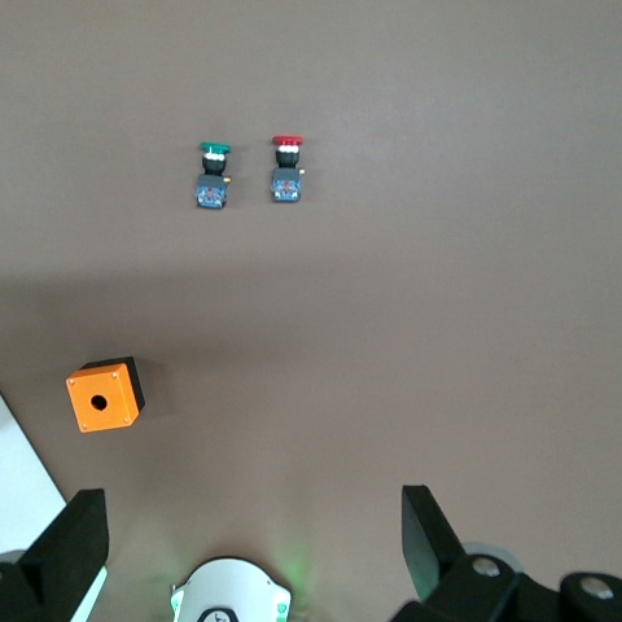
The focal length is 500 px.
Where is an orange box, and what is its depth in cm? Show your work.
Location: (105, 389)
Edge pixels: (73, 403), (140, 387)
Apparent span = √((140 - 73)² + (403 - 387)²) = 69 px
Physical span ≈ 8.8 cm
Distance from the camera = focal length × physical span / apparent span = 500 × 8.8 / 69 = 63.8 cm
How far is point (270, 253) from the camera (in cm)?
67.0
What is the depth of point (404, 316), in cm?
68.6
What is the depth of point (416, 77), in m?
0.61
